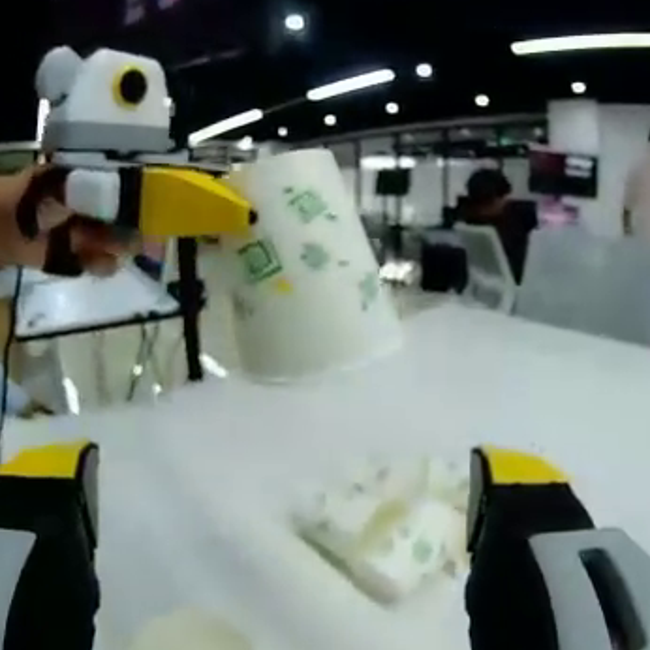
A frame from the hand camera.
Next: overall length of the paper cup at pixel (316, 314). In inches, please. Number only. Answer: 3.2
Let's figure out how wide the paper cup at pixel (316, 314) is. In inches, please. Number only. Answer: 2.2
